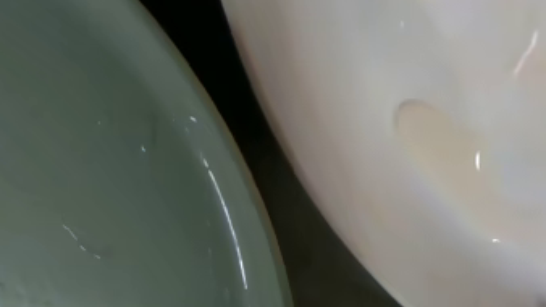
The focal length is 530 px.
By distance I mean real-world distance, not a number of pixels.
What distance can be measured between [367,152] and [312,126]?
1.2 centimetres

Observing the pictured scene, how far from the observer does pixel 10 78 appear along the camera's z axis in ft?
0.31

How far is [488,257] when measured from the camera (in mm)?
91

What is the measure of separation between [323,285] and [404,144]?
4.0 cm

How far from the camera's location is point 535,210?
0.289 ft

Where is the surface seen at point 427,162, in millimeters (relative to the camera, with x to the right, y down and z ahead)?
(26, 2, 88)

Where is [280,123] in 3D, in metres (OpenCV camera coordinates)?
(0.001, -0.004, 0.076)

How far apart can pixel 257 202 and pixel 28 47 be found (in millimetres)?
49

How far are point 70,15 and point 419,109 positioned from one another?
2.38 inches

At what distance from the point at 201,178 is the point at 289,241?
1.00 inches

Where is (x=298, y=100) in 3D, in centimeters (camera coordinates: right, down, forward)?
(0.4, -0.8, 7.8)

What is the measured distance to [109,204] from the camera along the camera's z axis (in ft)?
0.33

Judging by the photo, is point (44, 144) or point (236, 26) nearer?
point (236, 26)

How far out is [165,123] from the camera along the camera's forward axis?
93 mm

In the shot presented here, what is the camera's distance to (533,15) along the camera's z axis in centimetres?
7.7

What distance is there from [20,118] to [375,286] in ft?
0.26

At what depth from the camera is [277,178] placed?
0.10 metres

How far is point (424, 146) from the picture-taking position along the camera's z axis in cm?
8.8

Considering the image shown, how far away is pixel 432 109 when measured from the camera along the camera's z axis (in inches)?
3.36
